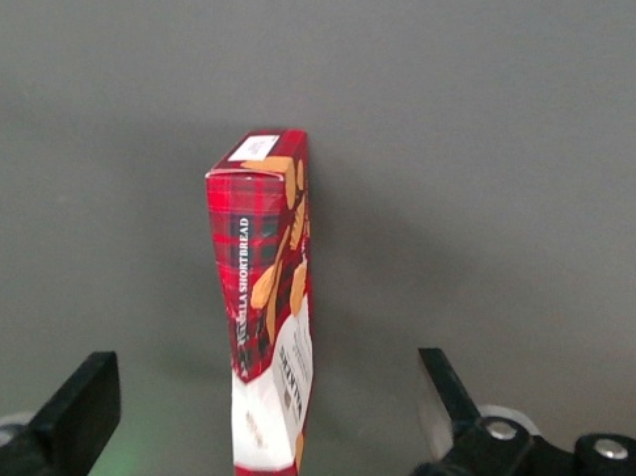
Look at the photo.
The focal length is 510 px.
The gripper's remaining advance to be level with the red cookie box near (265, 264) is 11.6 cm.
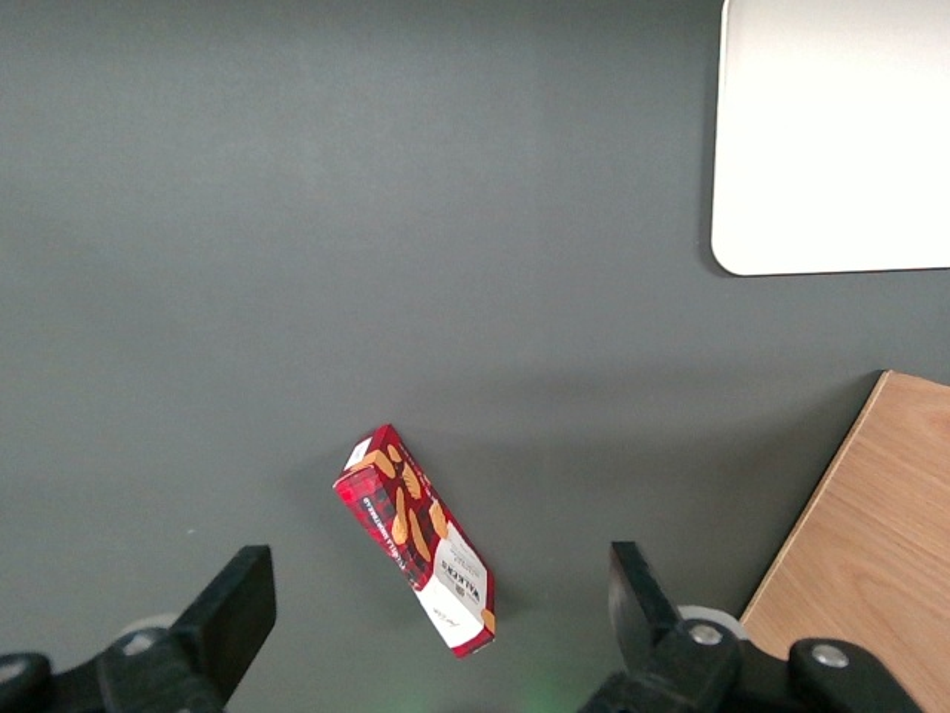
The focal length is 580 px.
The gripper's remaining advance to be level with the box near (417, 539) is 35.5 cm.
